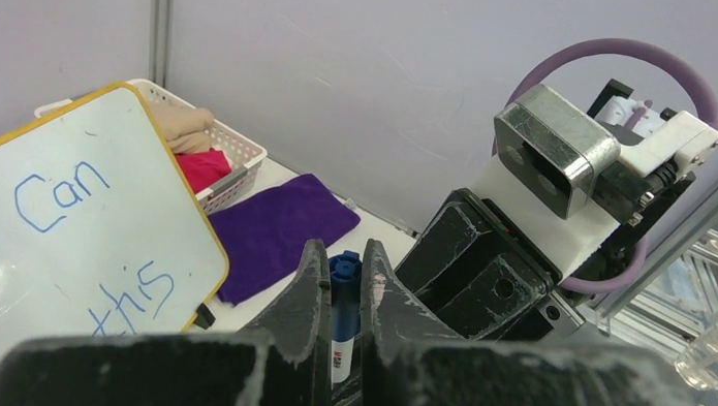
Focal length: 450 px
Quick sanity check: the spot at <34, 4> more than 0.4m out from the camera? Format: JSON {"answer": true}
Checking: how far is the spot at <34, 4> from the spot at <482, 90> (meters)? Format: JSON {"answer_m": 0.705}
From the spot at <493, 50>, how far is the spot at <377, 295> (meters)? Format: JSON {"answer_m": 0.679}
